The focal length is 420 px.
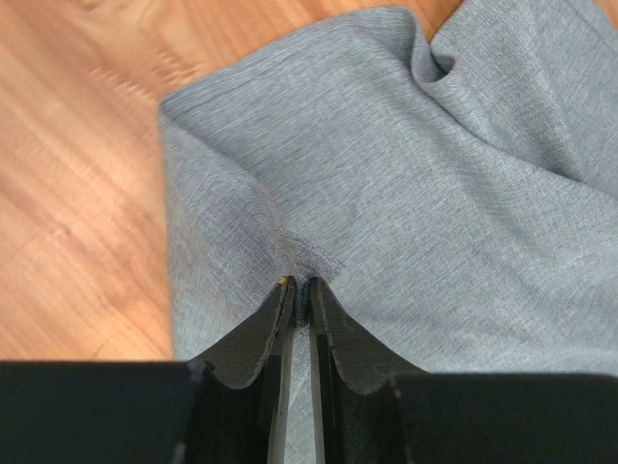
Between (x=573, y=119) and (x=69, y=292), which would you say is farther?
(x=573, y=119)

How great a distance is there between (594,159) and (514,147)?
68 mm

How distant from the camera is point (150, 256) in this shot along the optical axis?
206mm

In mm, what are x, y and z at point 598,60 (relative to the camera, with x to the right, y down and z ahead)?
(180, -107, 261)

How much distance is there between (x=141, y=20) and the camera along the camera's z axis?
0.193 meters

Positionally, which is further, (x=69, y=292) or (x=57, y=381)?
(x=69, y=292)

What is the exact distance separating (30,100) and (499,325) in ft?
0.929

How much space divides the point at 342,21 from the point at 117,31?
4.29 inches

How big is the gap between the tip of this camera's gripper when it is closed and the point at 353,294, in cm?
9.2

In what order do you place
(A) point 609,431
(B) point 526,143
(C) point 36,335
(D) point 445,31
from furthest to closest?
(B) point 526,143
(D) point 445,31
(C) point 36,335
(A) point 609,431

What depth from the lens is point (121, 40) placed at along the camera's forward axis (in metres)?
0.191

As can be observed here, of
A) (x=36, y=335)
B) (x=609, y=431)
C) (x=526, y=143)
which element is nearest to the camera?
(x=609, y=431)

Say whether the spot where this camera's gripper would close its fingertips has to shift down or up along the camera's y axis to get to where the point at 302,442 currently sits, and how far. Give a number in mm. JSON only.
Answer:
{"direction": "down", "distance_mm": 97}

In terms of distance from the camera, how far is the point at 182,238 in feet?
0.633

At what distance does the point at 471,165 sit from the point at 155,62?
169mm

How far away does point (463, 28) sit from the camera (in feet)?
0.721

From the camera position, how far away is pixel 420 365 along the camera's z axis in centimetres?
25.3

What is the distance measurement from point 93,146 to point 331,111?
118 millimetres

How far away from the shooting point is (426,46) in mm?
217

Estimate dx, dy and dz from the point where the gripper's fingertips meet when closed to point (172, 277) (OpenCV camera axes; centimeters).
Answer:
(-6.4, 0.2, 5.4)

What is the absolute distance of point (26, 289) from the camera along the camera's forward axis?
19.3cm

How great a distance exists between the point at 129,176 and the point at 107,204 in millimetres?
17

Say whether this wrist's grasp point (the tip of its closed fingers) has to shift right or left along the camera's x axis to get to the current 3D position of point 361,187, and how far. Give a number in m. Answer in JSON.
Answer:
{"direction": "right", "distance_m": 0.031}

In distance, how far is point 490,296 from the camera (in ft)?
0.851

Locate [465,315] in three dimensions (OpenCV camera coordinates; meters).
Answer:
(0.096, 0.051, 0.257)

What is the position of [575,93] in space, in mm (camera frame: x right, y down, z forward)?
(166, -86, 260)
